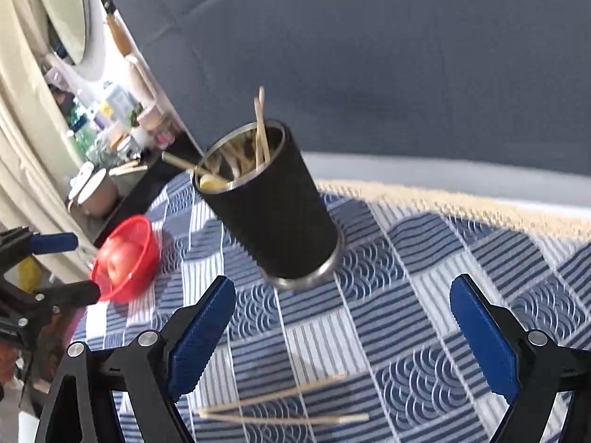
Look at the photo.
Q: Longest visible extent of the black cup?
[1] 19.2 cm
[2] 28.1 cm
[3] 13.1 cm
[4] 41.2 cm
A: 1
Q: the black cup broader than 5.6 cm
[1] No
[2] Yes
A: 2
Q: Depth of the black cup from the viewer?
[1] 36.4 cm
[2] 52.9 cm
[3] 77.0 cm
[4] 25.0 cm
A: 4
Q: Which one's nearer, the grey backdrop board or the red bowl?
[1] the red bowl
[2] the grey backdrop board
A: 2
